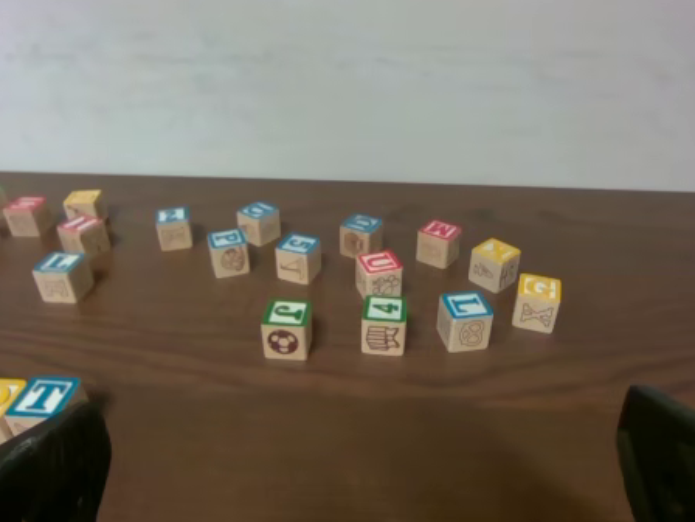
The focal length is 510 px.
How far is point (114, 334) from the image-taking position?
0.378m

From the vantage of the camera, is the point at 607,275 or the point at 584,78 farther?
the point at 584,78

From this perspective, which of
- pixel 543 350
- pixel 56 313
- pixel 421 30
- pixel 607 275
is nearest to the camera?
pixel 543 350

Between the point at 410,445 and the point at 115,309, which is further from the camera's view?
the point at 115,309

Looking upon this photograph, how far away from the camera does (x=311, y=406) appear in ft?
1.047

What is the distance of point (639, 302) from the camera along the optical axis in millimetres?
413

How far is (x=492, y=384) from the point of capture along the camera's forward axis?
33.4cm

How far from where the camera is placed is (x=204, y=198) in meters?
0.584

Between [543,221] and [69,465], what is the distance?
0.529m

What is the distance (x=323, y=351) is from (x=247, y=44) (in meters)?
0.374

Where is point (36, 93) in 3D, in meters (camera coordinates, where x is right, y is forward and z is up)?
(-0.373, 0.601, 0.200)

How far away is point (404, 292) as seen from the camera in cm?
42.4

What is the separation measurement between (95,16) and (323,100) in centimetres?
26.6

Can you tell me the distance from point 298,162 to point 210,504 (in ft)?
1.439

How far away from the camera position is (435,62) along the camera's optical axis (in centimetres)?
55.3

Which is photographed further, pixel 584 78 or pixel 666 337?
pixel 584 78

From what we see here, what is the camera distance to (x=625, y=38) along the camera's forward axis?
1.737 ft

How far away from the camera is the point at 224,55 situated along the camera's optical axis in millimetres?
564

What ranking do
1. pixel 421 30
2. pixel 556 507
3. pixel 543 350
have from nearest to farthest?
pixel 556 507
pixel 543 350
pixel 421 30

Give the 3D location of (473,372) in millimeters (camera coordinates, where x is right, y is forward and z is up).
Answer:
(87, 344, -76)

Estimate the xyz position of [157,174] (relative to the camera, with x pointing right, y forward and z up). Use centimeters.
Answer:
(-24.3, 64.5, 11.0)

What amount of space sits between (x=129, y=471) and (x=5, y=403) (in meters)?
0.080

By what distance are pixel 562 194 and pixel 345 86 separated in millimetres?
286
